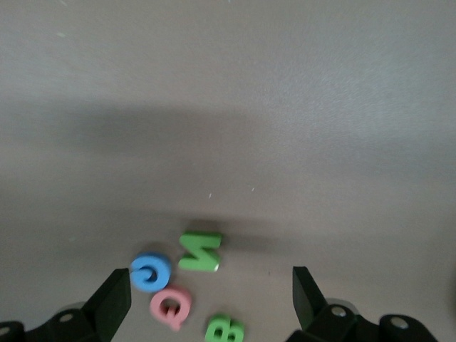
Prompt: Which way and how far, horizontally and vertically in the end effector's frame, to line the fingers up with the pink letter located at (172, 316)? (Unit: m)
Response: Left by 0.037 metres, down by 0.068 metres.

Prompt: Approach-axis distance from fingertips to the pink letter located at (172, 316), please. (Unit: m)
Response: 0.058 metres.

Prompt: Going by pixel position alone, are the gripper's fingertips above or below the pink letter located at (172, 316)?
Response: Above.

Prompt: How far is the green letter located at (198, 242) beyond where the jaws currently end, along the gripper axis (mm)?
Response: 51 millimetres.

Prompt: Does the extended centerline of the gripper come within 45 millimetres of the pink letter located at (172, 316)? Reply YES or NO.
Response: NO.

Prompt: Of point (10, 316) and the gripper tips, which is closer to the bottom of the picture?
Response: Point (10, 316).

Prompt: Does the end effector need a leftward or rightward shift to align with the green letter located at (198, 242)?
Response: Left.

